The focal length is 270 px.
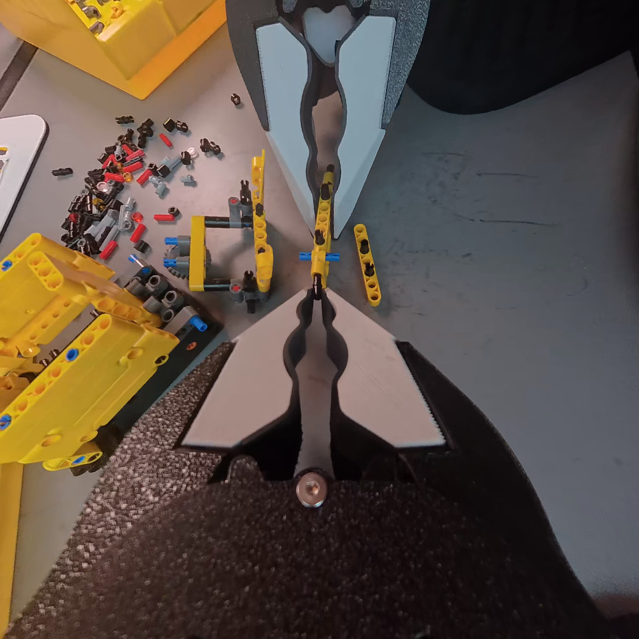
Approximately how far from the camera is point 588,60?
18.8 cm

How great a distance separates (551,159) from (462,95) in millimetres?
76

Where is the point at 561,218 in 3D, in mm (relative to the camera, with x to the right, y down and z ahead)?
(149, -62, 165)

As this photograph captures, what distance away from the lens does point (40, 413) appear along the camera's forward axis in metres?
0.103

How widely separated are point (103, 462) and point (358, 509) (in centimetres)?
16.9

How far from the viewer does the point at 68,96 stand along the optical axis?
28.3 cm

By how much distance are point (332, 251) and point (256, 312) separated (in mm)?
66

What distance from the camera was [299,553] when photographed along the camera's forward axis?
0.144 ft

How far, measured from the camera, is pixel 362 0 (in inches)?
4.65

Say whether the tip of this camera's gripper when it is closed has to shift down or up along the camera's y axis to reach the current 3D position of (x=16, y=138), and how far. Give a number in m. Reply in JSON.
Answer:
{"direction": "up", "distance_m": 0.165}

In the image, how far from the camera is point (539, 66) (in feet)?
0.600

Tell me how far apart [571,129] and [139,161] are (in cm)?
33.2

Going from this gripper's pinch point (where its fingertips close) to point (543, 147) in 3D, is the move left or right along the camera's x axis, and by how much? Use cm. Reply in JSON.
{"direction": "right", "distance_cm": 15.2}

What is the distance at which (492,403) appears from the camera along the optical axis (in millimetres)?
141

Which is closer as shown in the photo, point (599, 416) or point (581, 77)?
point (599, 416)

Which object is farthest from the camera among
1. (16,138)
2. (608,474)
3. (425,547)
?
(16,138)

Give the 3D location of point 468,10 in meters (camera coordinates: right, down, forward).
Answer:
(0.113, -0.233, 0.202)

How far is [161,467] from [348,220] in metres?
0.174

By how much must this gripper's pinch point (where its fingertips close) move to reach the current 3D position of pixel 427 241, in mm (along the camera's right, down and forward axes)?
(71, -37, 22)

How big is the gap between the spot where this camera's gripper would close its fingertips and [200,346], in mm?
83

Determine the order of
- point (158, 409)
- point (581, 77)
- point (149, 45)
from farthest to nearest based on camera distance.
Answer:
point (149, 45)
point (581, 77)
point (158, 409)

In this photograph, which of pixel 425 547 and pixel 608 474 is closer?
pixel 425 547

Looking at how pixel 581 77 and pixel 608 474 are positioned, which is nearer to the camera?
pixel 608 474

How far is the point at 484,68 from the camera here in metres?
0.186

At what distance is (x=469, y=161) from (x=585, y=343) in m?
0.136

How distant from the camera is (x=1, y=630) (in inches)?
5.43

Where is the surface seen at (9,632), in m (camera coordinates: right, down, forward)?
(-0.047, 0.048, 0.041)
